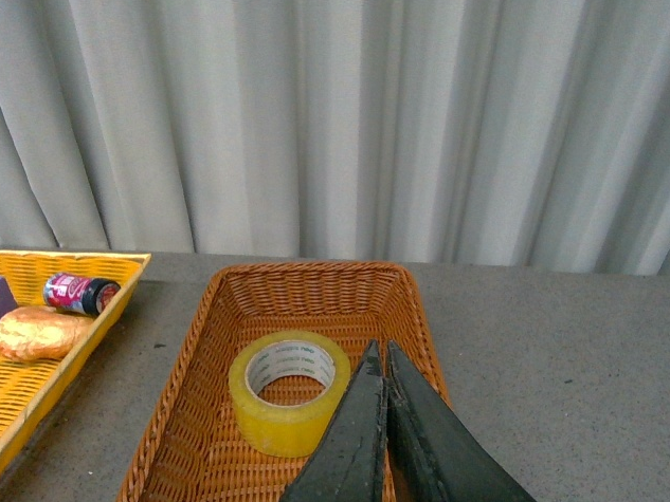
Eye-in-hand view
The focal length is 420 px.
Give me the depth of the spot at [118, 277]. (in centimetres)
55.1 cm

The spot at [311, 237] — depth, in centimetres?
67.4 cm

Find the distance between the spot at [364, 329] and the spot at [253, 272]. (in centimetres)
15.1 cm

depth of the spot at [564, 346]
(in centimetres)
50.3 cm

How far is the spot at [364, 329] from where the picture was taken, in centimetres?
50.7 cm

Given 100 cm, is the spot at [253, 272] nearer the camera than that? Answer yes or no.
yes

